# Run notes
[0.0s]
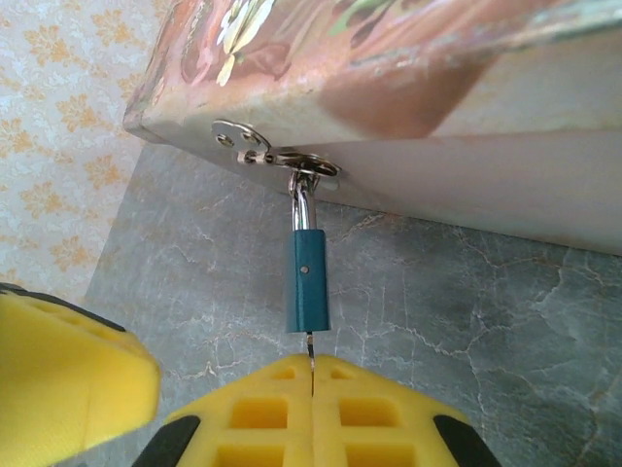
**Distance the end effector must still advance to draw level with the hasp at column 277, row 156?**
1.1 inches

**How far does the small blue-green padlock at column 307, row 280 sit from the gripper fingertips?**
0.9 inches

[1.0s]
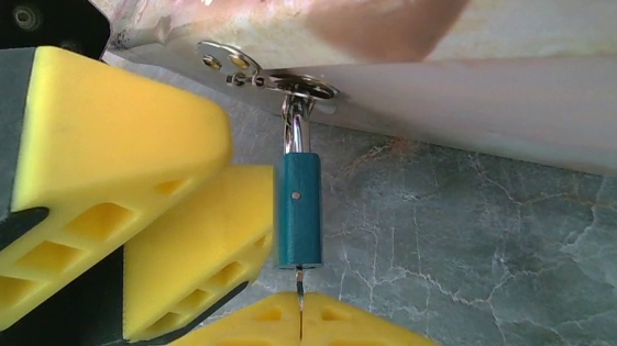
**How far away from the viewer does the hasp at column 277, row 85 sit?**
3.9 inches

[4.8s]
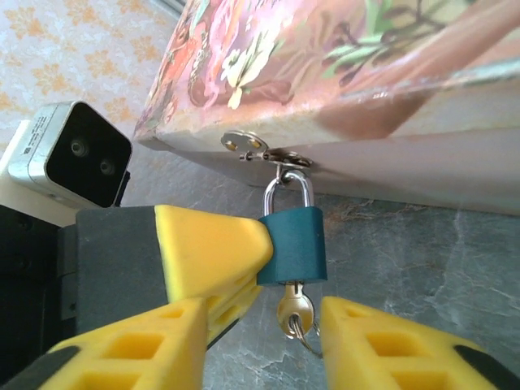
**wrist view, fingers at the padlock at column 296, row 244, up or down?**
Up

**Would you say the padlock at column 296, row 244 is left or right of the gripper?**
Right

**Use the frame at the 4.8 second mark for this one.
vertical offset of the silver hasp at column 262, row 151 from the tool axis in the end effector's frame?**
1.4 inches up

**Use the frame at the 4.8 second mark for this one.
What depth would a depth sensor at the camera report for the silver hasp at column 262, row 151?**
4.4 inches

